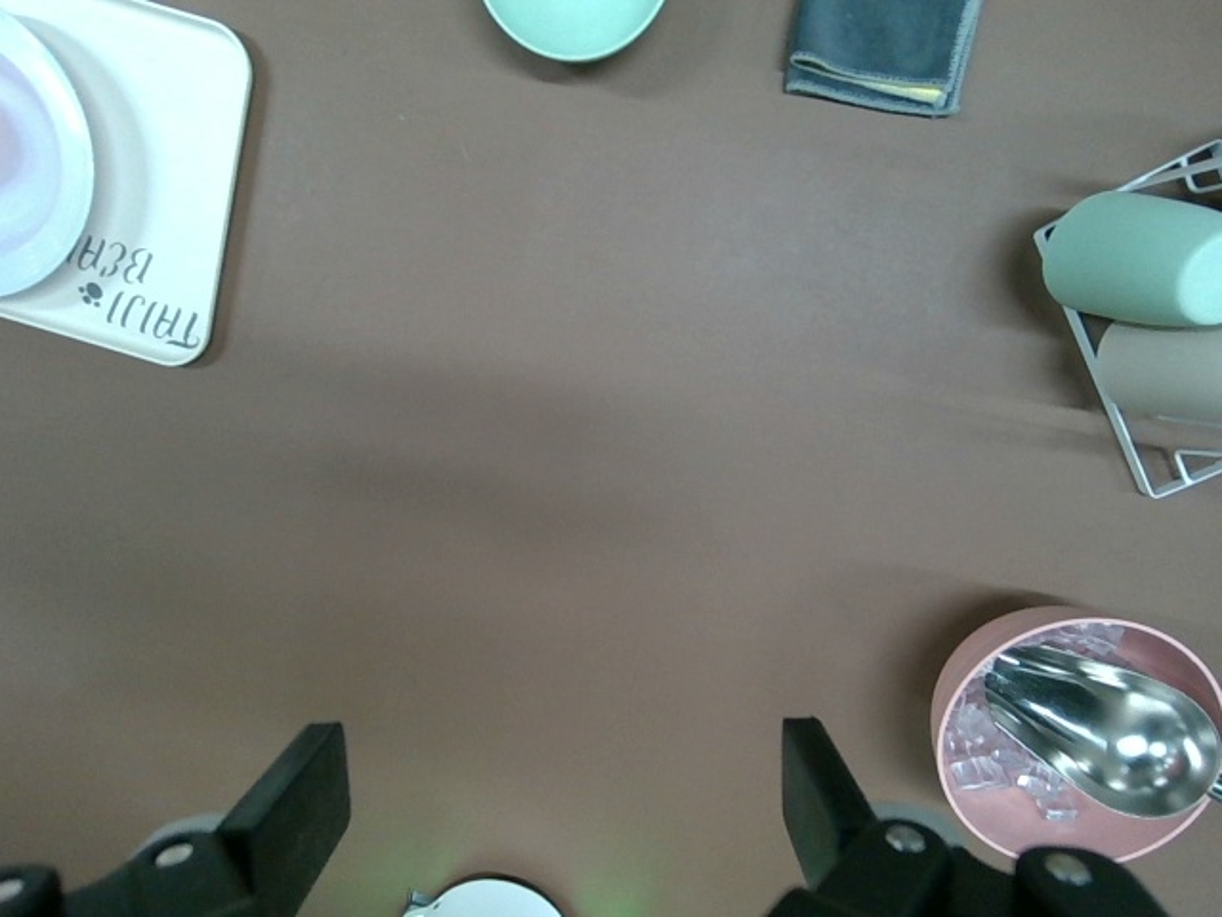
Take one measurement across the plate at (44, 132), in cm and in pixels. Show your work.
Actual size ≈ 17.2 cm
Edge pixels: (46, 48), (46, 276)
Size in the image = 276 - 48 = 228 px
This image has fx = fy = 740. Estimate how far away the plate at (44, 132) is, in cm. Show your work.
Depth = focal length · actual size / size in the image = 740 · 17.2 / 228 = 55.8 cm
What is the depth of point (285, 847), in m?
0.120
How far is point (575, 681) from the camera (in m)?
0.638
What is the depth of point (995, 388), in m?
0.562
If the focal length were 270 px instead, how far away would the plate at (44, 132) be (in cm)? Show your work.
Depth = focal length · actual size / size in the image = 270 · 17.2 / 228 = 20.4 cm
